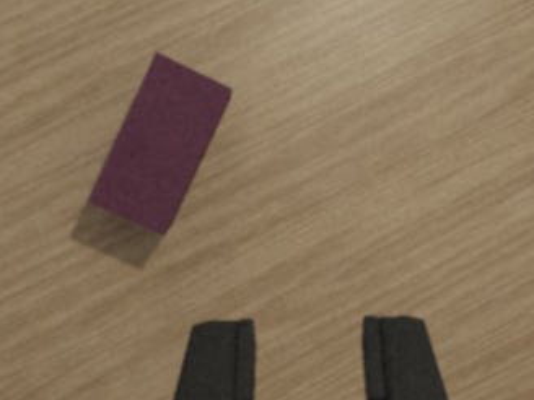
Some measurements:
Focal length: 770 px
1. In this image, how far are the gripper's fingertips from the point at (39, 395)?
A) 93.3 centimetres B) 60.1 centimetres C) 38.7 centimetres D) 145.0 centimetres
C
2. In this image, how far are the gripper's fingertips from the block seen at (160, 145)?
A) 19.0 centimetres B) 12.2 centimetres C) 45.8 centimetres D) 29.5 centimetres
D
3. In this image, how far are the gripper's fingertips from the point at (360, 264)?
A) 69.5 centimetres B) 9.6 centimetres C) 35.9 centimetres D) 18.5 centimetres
C
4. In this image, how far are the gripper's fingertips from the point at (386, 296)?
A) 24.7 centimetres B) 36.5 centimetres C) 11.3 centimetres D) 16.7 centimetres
B
